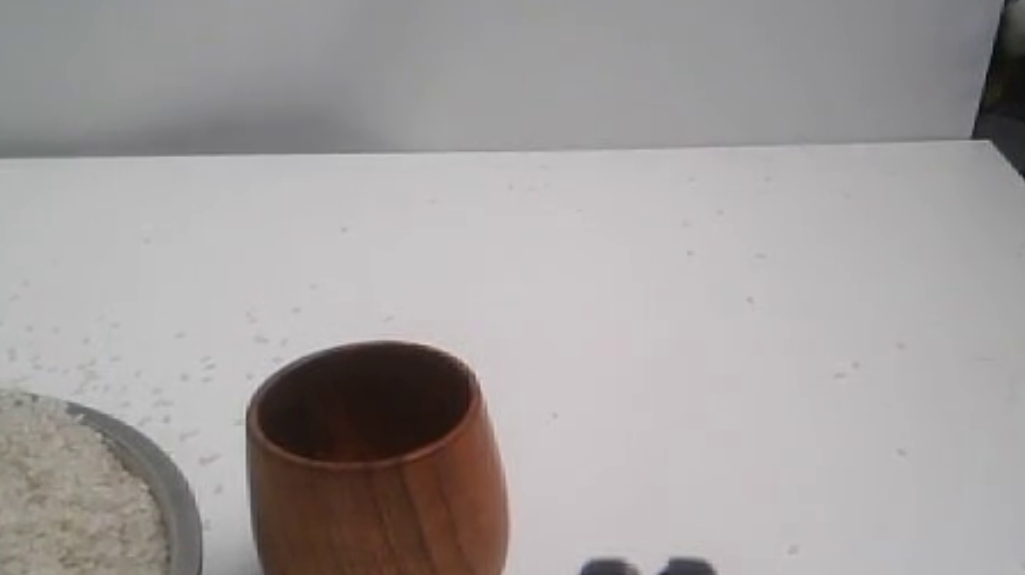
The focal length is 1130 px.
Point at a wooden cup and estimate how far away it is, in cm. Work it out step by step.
Location: (380, 504)
Endpoints: (251, 514), (504, 482)
Span in pixels = √((504 − 251)² + (514 − 482)²) = 255 px
True span ≈ 7.4 cm
Distance from the camera = focal length × true span ÷ span in pixels = 1130 × 7.4 ÷ 255 = 32.8 cm
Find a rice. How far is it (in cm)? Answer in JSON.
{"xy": [31, 543], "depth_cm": 36.1}
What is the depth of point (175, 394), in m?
0.48
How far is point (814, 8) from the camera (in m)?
0.68
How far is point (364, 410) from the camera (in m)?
0.37
